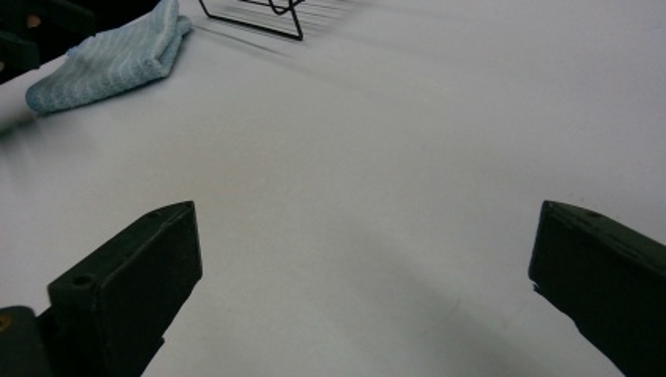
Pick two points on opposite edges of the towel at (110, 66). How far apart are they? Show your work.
Actual span ≈ 20.2 cm
Endpoints: (31, 108), (191, 24)
Span in pixels = sqrt((191 - 31)^2 + (108 - 24)^2) = 181 px
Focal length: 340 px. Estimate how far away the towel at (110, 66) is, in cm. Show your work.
Distance from the camera = focal length * actual span / span in pixels = 340 * 20.2 / 181 = 37.9 cm
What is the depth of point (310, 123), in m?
0.250
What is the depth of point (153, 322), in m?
0.069
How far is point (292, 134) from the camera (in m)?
0.247
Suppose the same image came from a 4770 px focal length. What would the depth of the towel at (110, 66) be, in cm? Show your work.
Distance from the camera = focal length * actual span / span in pixels = 4770 * 20.2 / 181 = 532.3 cm
